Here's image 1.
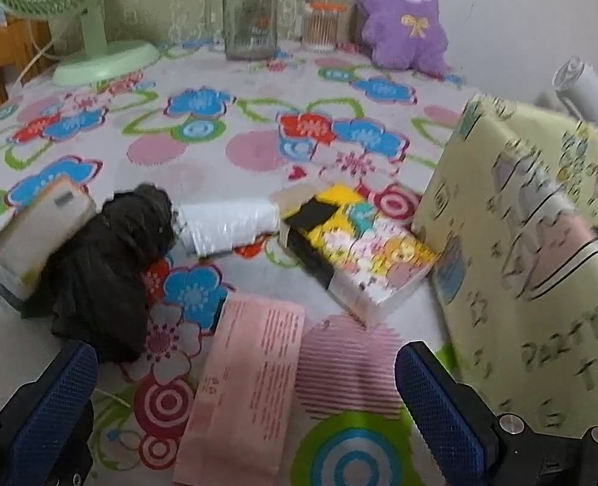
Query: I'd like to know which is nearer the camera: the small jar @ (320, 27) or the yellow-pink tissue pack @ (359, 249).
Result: the yellow-pink tissue pack
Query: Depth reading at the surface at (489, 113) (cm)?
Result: 13.5 cm
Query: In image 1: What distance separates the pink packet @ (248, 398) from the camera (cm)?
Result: 13.7 cm
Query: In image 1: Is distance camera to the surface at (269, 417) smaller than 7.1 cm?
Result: no
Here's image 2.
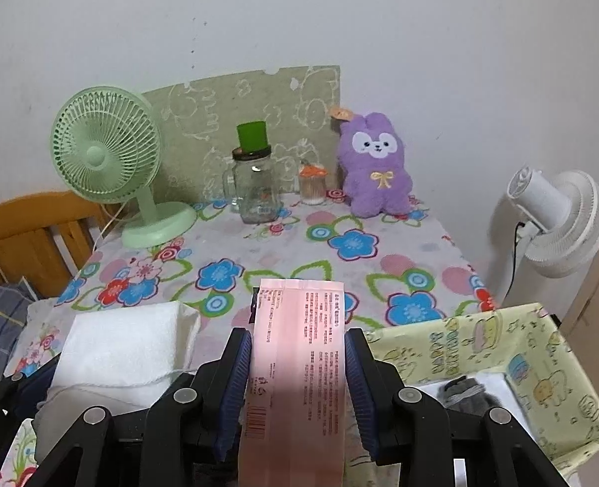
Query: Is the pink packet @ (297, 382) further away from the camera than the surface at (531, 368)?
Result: no
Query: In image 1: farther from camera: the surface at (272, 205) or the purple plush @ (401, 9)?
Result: the purple plush @ (401, 9)
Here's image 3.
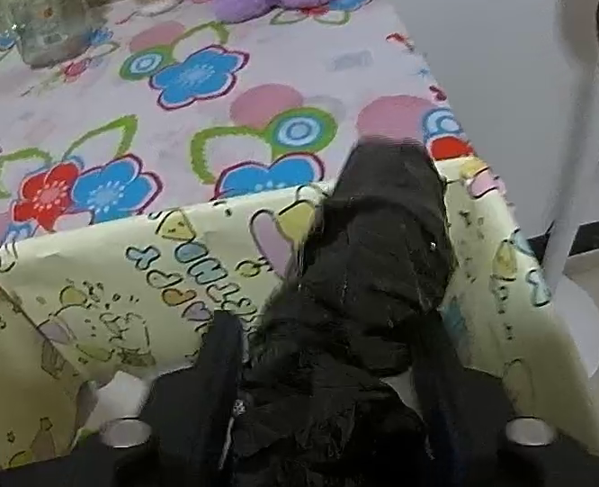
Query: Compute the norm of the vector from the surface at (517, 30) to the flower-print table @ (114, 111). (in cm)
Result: 55.1 cm
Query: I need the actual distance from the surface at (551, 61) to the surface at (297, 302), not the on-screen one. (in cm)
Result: 76.9 cm
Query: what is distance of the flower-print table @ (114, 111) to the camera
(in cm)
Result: 41.9 cm
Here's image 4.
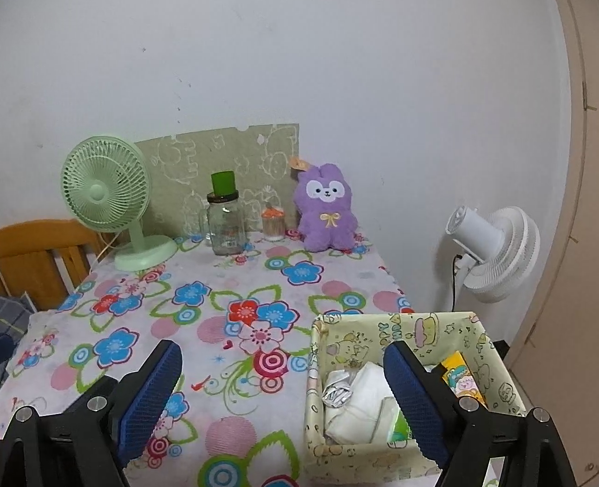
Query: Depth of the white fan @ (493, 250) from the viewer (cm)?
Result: 63.5 cm
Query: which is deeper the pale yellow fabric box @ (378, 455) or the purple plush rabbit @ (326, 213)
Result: the purple plush rabbit
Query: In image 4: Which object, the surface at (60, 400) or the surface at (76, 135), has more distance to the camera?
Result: the surface at (76, 135)
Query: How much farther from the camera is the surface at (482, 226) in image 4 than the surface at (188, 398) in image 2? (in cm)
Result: 56.2 cm
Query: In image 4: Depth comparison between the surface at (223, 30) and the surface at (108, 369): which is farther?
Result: the surface at (223, 30)
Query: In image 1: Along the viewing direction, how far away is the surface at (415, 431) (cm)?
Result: 14.0 cm
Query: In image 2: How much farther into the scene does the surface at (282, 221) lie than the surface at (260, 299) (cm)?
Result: 44.3 cm
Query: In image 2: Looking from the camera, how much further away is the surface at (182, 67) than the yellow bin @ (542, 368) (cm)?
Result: 34.2 cm
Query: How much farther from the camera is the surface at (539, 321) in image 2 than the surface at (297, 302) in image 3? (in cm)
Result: 11.0 cm
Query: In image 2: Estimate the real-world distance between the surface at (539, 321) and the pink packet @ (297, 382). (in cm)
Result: 24.3 cm
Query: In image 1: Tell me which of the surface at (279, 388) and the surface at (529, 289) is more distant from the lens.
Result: the surface at (279, 388)
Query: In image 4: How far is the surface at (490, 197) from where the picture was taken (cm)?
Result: 78.8 cm
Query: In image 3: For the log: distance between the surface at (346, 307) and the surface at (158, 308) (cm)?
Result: 12.0 cm
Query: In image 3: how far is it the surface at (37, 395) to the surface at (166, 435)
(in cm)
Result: 14.6 cm
